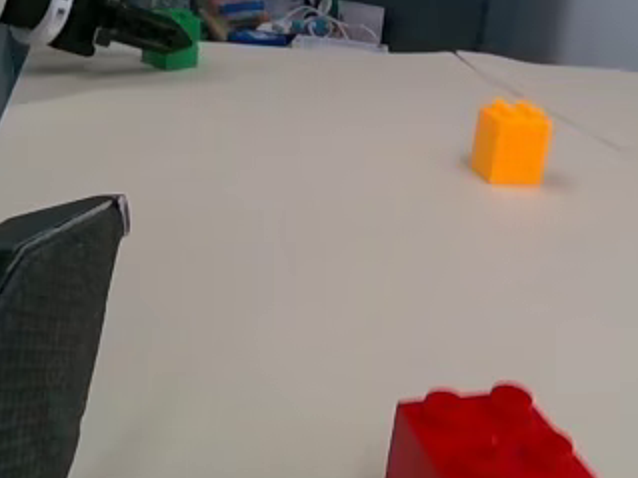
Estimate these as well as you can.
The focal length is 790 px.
The depth at the point at (9, 329) is seven centimetres.
The depth at the point at (71, 359) is eight centimetres.
The depth at the point at (627, 169) is forty-nine centimetres.
The depth at the point at (21, 225) is eight centimetres.
The depth at the point at (171, 55) is fifty-seven centimetres.
